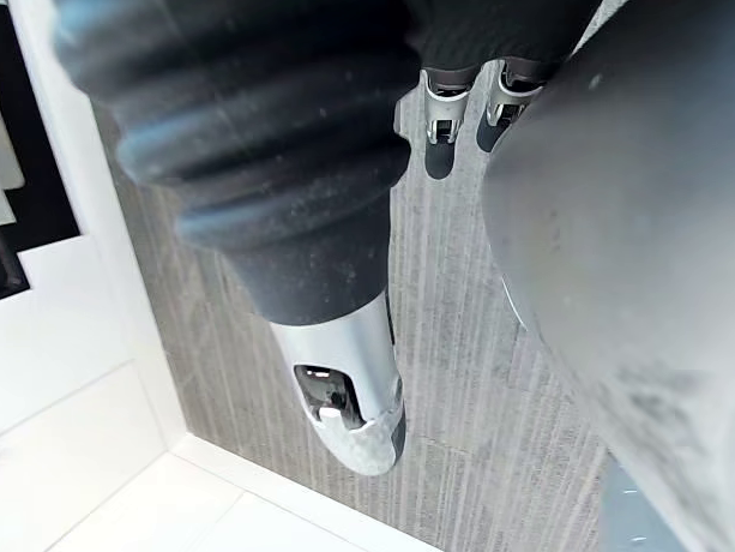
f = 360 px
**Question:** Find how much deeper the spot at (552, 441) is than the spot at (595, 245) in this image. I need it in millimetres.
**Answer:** 596 mm

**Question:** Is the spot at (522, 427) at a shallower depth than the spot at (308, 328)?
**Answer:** No

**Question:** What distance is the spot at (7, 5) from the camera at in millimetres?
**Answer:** 769 mm

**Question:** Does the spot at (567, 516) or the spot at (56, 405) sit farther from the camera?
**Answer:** The spot at (56, 405)

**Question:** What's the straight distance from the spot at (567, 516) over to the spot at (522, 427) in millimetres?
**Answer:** 212 mm

